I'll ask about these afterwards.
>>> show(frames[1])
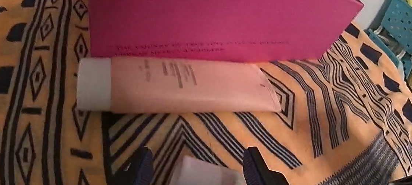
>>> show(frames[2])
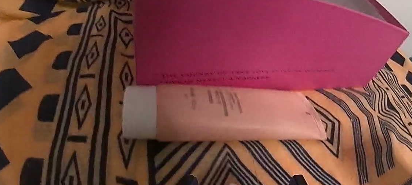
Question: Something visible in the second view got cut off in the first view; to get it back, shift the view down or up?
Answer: up

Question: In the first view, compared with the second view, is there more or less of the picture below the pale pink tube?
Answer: more

